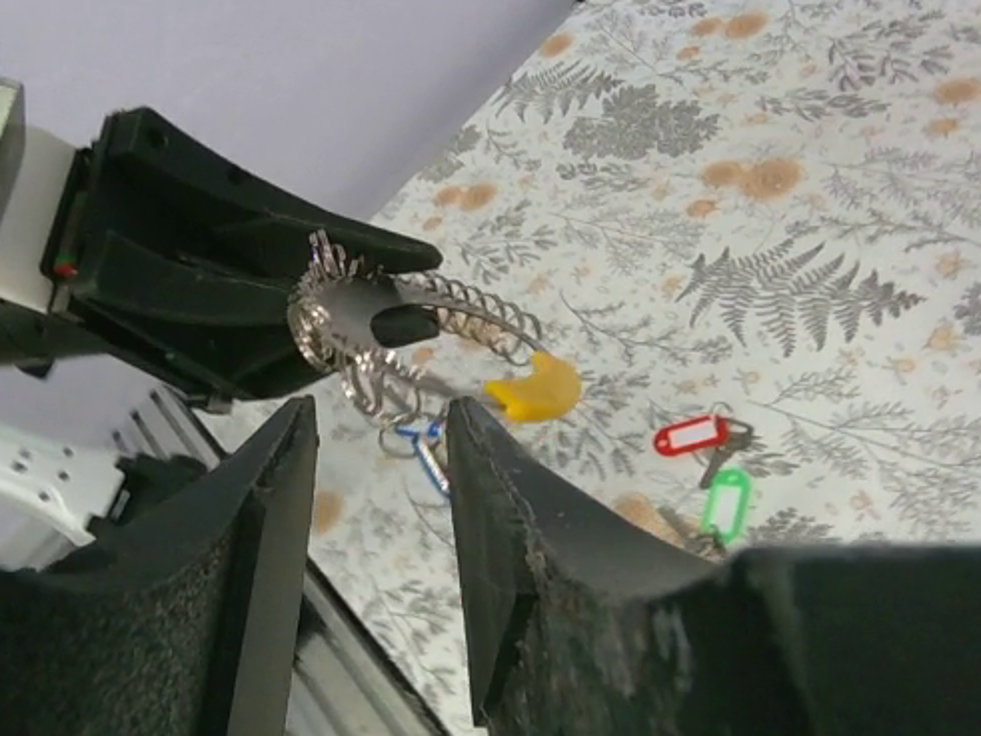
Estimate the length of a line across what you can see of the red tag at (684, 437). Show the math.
Actual size ≈ 4.7 cm
Opposite edges: (654, 445), (725, 427)
Size in the image = √((725 − 654)² + (445 − 427)²) = 73 px
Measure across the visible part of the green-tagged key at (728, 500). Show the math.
Actual size ≈ 4.6 cm
Opposite edges: (718, 537), (738, 468)
Size in the image = √((738 − 718)² + (537 − 468)²) = 72 px
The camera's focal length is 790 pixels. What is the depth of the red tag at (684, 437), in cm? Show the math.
Distance from the camera = focal length × actual size / size in the image = 790 × 4.7 / 73 = 50.9 cm
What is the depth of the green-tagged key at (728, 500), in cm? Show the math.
Distance from the camera = focal length × actual size / size in the image = 790 × 4.6 / 72 = 50.5 cm
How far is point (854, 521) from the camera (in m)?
0.437
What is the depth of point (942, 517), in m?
0.417
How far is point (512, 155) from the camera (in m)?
0.813
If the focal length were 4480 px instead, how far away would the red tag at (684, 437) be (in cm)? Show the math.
Distance from the camera = focal length × actual size / size in the image = 4480 × 4.7 / 73 = 288.4 cm
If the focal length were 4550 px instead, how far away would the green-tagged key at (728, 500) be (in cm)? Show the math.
Distance from the camera = focal length × actual size / size in the image = 4550 × 4.6 / 72 = 290.7 cm
